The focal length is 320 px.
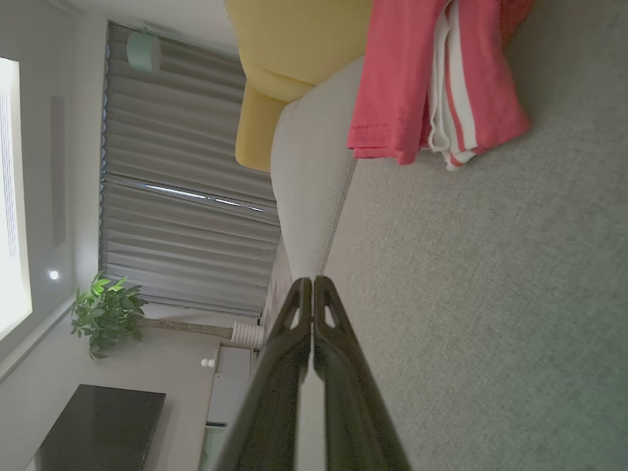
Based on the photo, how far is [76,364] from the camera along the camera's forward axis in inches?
110.45

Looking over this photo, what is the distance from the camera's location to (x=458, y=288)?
0.172 metres

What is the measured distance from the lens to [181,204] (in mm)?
3669

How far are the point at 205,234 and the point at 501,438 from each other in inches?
155.13

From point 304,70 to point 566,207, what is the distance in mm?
1226

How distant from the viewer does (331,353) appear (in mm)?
71

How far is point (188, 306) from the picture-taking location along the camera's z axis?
4.079 metres

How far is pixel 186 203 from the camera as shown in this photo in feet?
12.051

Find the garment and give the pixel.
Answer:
[413, 84]

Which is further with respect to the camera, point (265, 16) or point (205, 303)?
point (205, 303)

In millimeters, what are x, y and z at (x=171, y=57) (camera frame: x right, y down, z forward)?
(-1390, -1725, 3206)

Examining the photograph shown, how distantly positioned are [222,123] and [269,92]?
1.453 metres

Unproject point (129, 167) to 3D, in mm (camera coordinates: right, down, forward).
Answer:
(-1980, -727, 3469)

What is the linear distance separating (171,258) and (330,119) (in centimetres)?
366.6

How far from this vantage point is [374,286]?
260 millimetres

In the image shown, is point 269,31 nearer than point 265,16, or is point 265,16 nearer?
point 265,16

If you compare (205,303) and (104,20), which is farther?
(205,303)

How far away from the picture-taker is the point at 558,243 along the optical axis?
0.419ft
